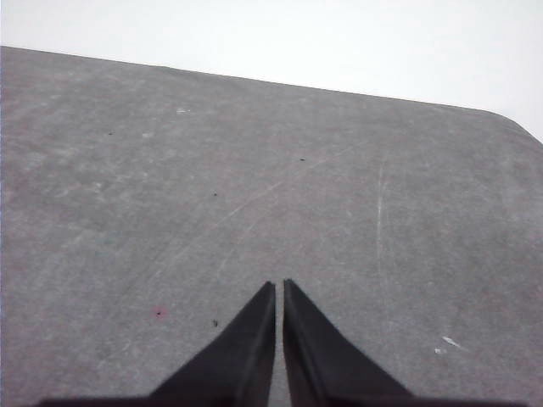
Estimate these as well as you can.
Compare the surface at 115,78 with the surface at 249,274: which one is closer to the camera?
surface at 249,274

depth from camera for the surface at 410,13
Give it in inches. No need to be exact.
25

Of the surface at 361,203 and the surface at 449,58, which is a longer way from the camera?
surface at 449,58

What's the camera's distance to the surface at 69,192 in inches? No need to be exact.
14

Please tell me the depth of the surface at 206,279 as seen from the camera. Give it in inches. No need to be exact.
11

